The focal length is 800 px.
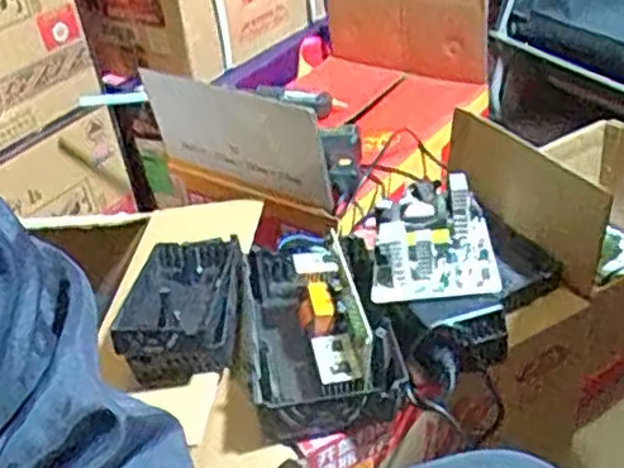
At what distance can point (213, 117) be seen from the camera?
0.948m

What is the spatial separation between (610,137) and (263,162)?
511mm

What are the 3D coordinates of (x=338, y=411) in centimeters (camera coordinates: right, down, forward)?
(2.1, 14.3, 64.3)

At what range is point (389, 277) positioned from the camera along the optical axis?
0.700 meters

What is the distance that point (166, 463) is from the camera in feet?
1.035

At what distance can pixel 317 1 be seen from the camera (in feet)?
3.876

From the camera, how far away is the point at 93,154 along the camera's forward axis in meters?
1.172

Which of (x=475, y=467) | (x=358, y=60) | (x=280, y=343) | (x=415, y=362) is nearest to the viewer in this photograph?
(x=475, y=467)

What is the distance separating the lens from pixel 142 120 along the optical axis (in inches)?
44.89

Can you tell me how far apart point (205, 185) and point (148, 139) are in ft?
0.654

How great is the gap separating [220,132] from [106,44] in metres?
0.287

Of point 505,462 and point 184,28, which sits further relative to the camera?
point 184,28

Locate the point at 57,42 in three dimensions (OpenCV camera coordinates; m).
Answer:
(-0.334, -0.252, 1.060)

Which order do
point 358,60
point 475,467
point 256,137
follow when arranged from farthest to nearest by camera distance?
point 358,60, point 256,137, point 475,467

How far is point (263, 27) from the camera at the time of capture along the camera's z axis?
3.782 feet

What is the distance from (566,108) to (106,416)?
115.3 centimetres

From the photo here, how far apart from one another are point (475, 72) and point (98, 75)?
1.711ft

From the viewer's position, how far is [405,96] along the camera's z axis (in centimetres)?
114.7

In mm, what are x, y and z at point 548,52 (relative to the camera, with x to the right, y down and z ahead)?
(355, -272, 1188)

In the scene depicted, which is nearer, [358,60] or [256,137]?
[256,137]

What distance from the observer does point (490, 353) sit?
0.669 metres

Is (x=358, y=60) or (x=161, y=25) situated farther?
(x=358, y=60)

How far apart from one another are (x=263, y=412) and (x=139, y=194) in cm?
64.1
